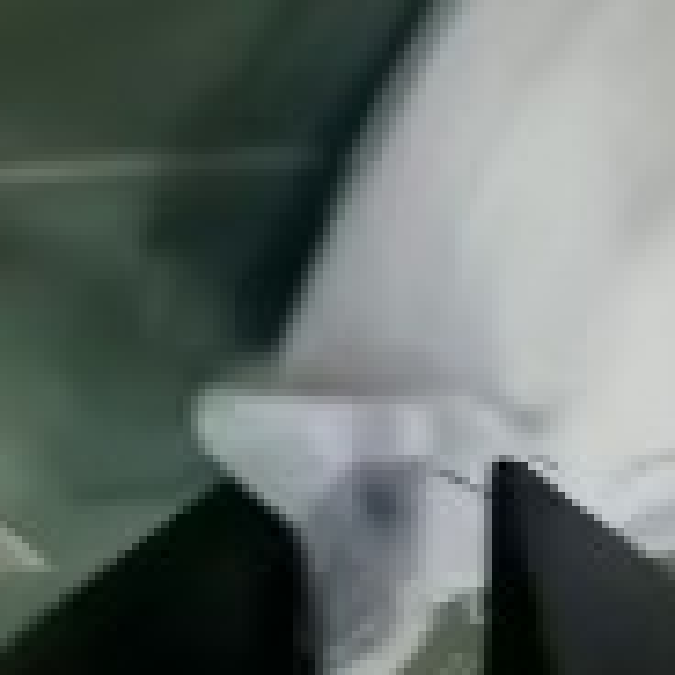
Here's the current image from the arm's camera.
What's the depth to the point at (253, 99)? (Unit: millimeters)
around 135 millimeters
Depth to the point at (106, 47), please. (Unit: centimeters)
around 12.3 centimeters
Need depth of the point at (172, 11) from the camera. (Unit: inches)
around 4.8 inches
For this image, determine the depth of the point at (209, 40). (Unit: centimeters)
around 12.7 centimeters
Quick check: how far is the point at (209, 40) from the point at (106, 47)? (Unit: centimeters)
around 0.8 centimeters
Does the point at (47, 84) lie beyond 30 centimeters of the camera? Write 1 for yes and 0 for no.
0
